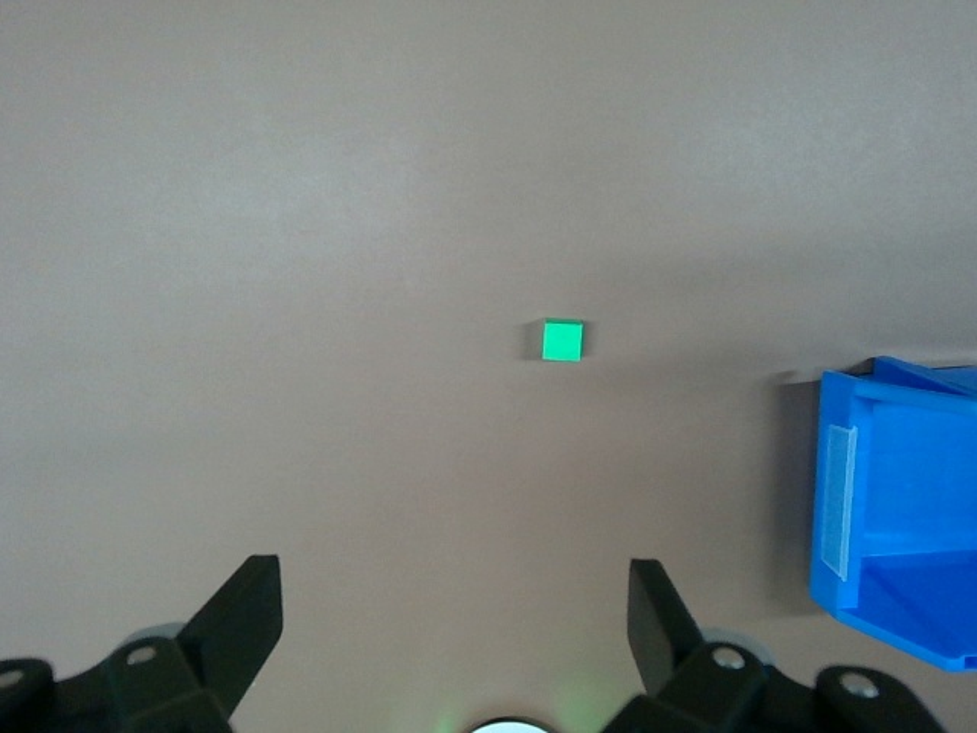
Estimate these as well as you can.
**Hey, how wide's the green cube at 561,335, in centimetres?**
3.7

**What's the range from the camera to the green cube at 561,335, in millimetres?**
552

